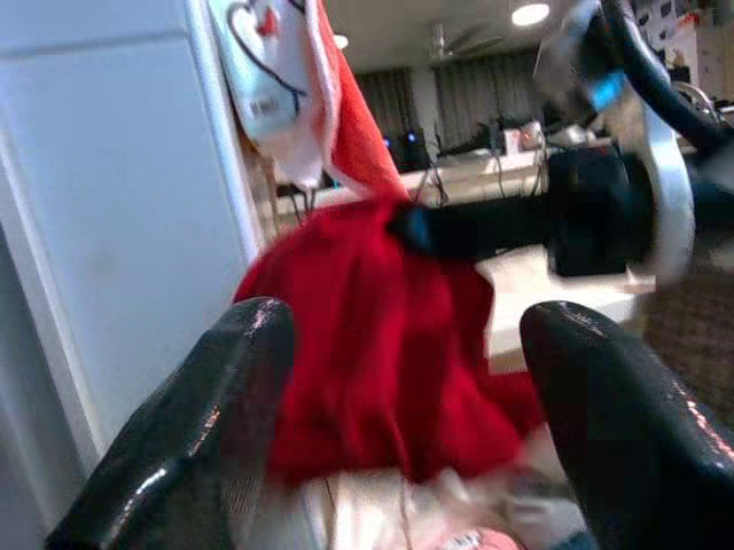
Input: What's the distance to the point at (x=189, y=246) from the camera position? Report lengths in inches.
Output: 12.0 inches
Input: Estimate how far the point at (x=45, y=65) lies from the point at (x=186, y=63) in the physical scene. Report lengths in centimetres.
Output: 7.9 centimetres
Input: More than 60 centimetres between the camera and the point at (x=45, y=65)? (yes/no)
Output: no
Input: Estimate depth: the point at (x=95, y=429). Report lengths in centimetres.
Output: 30.3 centimetres
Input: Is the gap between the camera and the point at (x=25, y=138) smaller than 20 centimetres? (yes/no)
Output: no
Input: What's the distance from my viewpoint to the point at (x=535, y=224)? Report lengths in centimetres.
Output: 20.6 centimetres
